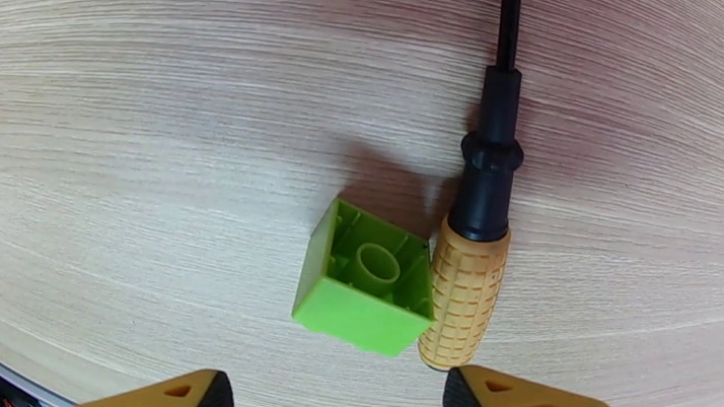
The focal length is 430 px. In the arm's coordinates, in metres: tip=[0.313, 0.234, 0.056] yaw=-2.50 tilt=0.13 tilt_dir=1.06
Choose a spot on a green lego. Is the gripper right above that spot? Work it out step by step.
Green lego: pixel (364, 277)
Where the gripper would land: (348, 340)
Offset right in the image ≈ 0.003 m
Offset up in the image ≈ 0.017 m
Image right, in the arm's axes = (cos(yaw), sin(yaw)) = (cos(-2.50), sin(-2.50)) = (-0.801, -0.598)
Image up, in the arm's axes = (-sin(yaw), cos(yaw)) = (0.598, -0.801)
Move = offset right · image right + offset up · image up = 0.003 · (-0.801, -0.598) + 0.017 · (0.598, -0.801) = (0.008, -0.015) m
New position = tip + move = (0.313, 0.234) + (0.008, -0.015) = (0.321, 0.219) m
Length of the move = √(0.008² + (-0.015)²) = 0.017 m
Lined up (within 0.02 m)? 0.017 < 0.02, so yes
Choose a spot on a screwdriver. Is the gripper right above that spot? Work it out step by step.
Screwdriver: pixel (466, 290)
Where the gripper would land: (348, 340)
Offset right in the image ≈ 0.029 m
Offset up in the image ≈ 0.009 m
Image right, in the arm's axes = (cos(yaw), sin(yaw)) = (cos(-2.50), sin(-2.50)) = (-0.801, -0.598)
Image up, in the arm's axes = (-sin(yaw), cos(yaw)) = (0.598, -0.801)
Move = offset right · image right + offset up · image up = 0.029 · (-0.801, -0.598) + 0.009 · (0.598, -0.801) = (-0.018, -0.025) m
New position = tip + move = (0.313, 0.234) + (-0.018, -0.025) = (0.295, 0.209) m
Length of the move = √((-0.018)² + (-0.025)²) = 0.031 m
Lined up (within 0.02 m)? 0.031 ≥ 0.02, so no
